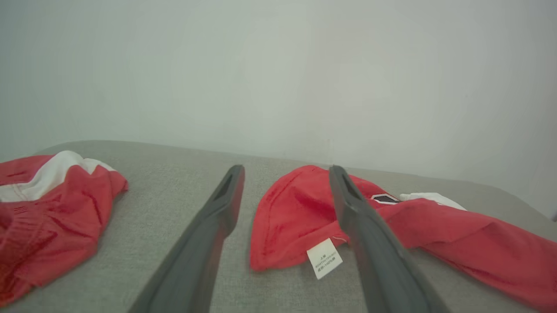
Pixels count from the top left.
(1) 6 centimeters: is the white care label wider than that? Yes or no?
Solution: no
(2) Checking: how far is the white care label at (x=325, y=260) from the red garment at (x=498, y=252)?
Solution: About 20.7 centimeters, straight-line.
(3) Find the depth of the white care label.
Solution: Maybe 18.6 centimeters.
